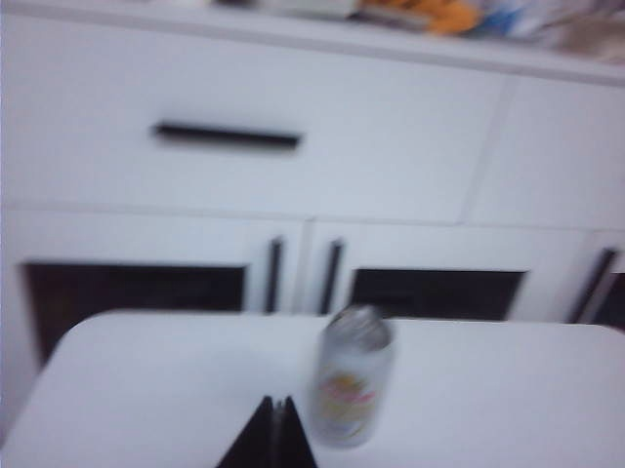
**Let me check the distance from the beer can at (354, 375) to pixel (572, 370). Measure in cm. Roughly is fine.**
around 33 cm

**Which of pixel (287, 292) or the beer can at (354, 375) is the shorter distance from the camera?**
the beer can at (354, 375)

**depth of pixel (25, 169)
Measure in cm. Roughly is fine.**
around 46 cm

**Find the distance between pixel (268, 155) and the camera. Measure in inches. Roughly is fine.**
around 19 in

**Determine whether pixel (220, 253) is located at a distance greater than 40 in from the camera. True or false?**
false

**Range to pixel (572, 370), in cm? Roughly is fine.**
around 53 cm

